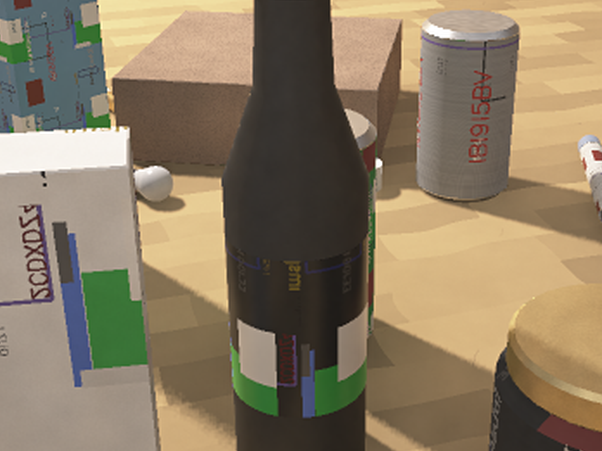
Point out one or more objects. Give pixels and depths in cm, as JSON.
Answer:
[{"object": "can", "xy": [466, 104], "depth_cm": 67.3}]

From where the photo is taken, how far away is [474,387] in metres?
0.513

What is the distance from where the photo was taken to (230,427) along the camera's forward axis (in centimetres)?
48.9

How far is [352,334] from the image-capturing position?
0.423 m

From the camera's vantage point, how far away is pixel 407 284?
60.9 centimetres

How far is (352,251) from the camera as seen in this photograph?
0.405 m
